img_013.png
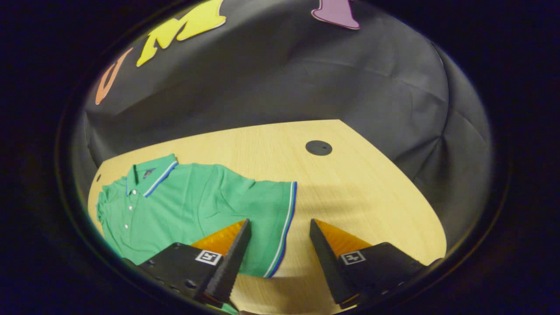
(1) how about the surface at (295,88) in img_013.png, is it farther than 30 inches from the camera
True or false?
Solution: False.
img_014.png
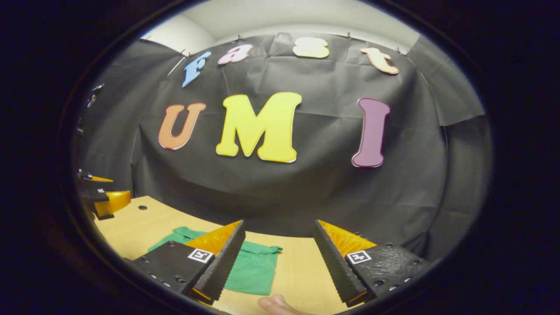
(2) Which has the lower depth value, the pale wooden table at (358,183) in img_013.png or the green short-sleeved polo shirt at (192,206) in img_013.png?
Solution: green short-sleeved polo shirt
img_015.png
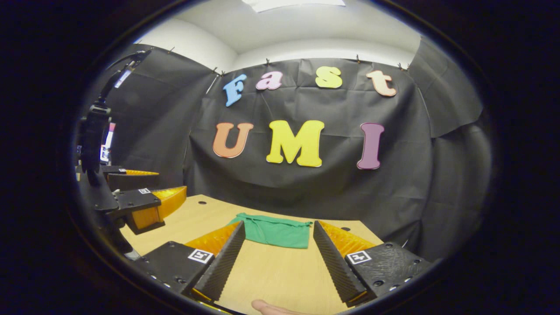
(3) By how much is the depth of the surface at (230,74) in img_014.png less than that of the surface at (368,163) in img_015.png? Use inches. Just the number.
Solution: 4.0
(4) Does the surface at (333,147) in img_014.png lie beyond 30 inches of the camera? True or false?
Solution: False.
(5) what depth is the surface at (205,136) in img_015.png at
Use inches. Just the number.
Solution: 38.9
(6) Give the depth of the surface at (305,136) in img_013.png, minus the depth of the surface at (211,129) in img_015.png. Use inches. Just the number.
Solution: -27.7
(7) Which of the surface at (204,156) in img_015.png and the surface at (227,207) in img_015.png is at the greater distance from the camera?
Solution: surface at (204,156) in img_015.png
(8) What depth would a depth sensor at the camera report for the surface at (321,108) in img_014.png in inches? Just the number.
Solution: 18.8
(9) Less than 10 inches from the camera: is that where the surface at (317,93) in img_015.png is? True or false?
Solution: False.
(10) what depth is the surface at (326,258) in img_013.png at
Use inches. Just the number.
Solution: 2.9
